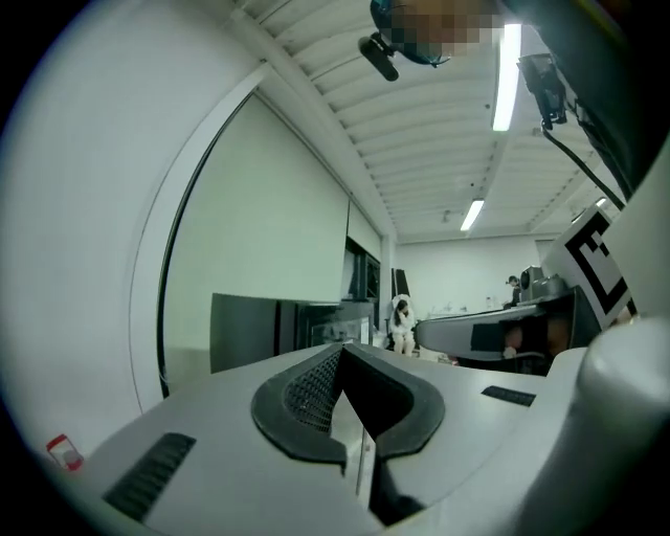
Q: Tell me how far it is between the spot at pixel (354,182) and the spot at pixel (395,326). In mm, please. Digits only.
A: 2379
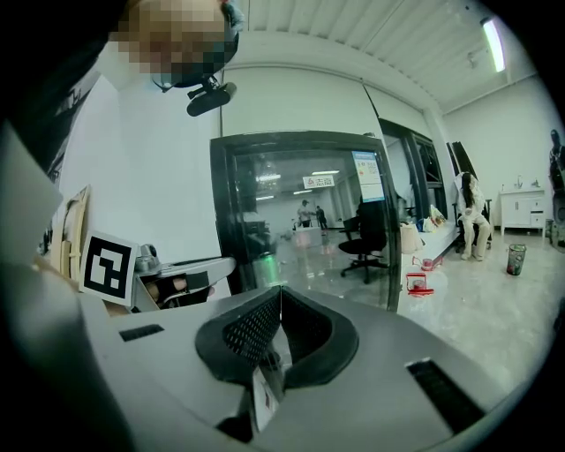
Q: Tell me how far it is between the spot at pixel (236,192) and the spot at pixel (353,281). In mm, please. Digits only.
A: 279
